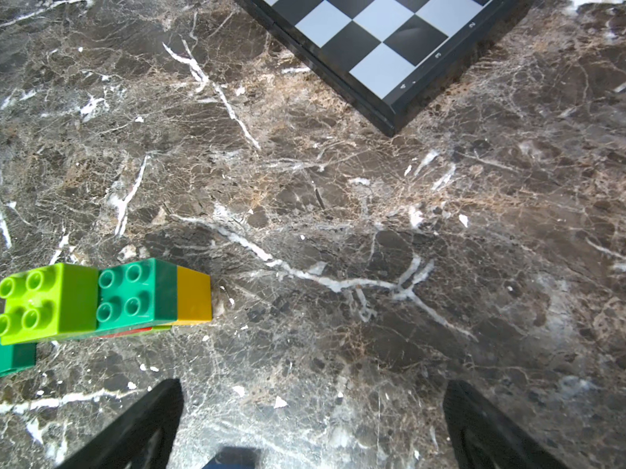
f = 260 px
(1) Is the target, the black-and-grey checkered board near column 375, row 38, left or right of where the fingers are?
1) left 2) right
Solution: 2
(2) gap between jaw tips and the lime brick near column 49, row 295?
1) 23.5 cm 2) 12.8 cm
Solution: 2
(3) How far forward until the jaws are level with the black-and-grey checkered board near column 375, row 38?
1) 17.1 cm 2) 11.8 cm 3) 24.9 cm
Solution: 1
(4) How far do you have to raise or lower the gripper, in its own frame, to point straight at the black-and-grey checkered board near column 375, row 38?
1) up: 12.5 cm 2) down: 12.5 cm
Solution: 1
